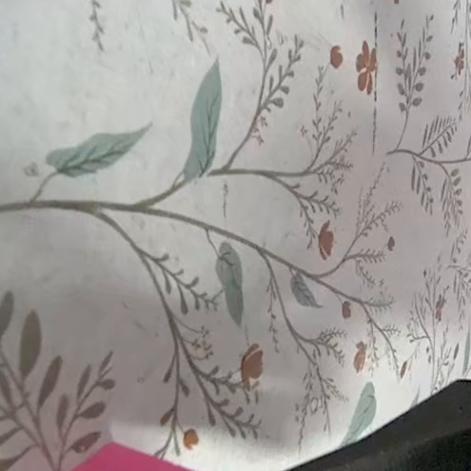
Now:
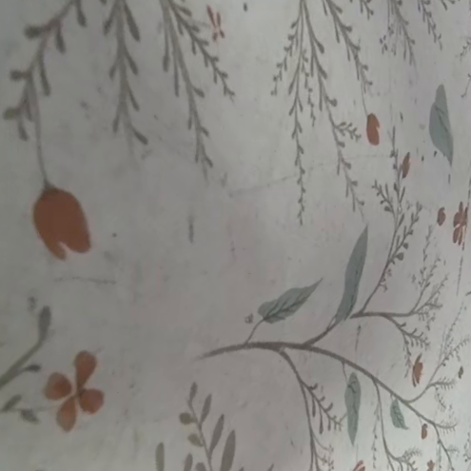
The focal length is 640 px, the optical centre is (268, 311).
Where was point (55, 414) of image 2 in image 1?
out of view
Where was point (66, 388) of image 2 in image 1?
out of view
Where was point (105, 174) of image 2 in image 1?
out of view
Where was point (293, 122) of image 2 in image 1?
out of view
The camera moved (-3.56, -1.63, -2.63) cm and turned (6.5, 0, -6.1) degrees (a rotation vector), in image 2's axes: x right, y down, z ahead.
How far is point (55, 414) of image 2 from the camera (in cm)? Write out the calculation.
Same point in image 1: out of view, so can't triangulate
Depth by eye: about 10.1 cm
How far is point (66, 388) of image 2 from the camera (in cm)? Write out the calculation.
Same point in image 1: out of view, so can't triangulate
Depth by eye: about 10.2 cm
